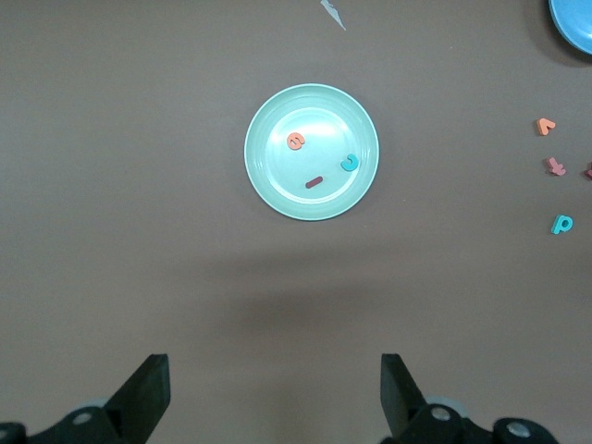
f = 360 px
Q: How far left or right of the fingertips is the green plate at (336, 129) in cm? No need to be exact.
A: Right 7 cm
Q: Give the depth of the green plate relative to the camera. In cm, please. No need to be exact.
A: Around 54 cm
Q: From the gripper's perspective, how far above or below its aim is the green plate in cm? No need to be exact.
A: Up 17 cm
